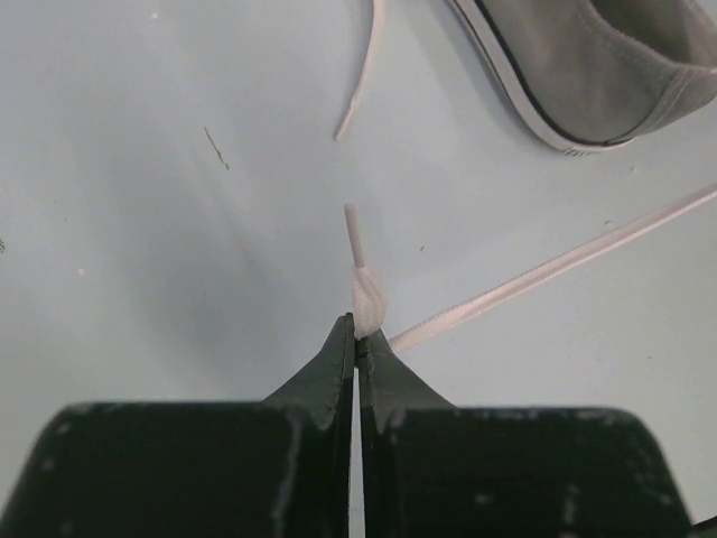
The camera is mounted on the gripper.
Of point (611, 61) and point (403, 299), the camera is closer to point (611, 61).
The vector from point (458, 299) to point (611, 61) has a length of 13.1 cm.
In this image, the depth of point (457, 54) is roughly 22.6 cm.
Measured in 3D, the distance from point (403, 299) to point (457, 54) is 13.3 cm.
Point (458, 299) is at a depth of 24.5 cm.
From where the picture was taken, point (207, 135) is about 23.7 cm away.
